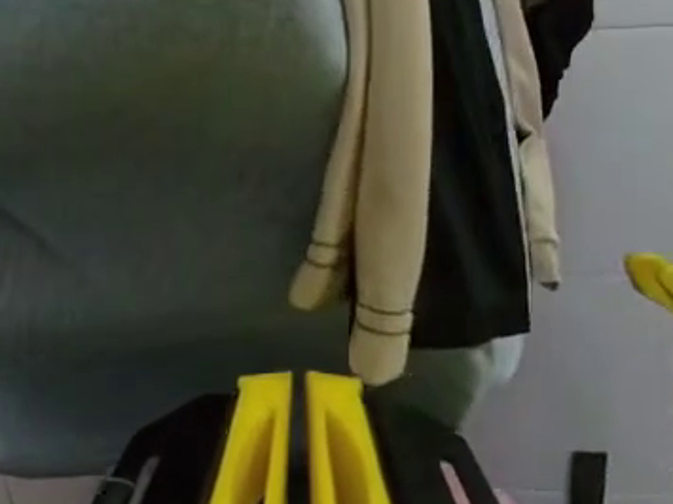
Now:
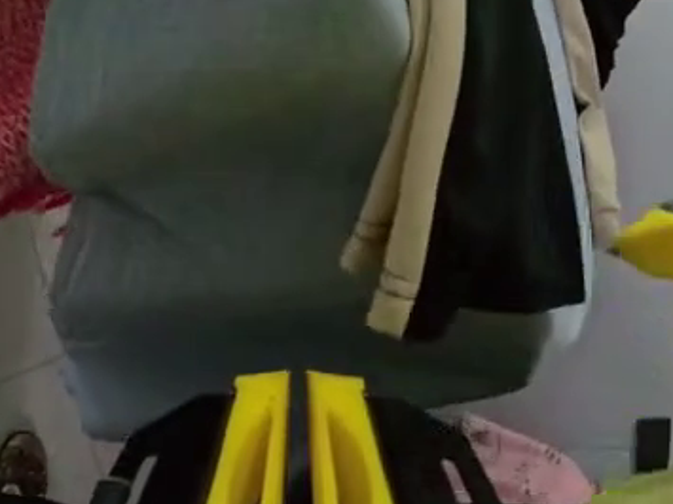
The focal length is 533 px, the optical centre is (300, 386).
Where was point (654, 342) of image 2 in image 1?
[593, 376]
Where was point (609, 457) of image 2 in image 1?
[542, 495]
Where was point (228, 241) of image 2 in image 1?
[109, 259]
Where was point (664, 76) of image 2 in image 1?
[606, 110]
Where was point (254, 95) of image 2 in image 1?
[115, 69]
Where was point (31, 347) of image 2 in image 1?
out of view
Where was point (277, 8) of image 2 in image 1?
out of view
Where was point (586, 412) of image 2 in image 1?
[519, 447]
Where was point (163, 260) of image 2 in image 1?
[41, 280]
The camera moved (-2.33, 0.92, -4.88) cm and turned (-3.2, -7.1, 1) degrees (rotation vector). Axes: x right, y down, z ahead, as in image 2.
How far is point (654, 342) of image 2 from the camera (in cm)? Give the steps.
Same point in image 1: (593, 376)
Lens distortion: too large to triangulate
Depth by eye ~ 116.7 cm
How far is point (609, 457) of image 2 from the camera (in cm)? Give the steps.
Same point in image 1: (542, 495)
Lens distortion: too large to triangulate
Depth by eye ~ 132.0 cm
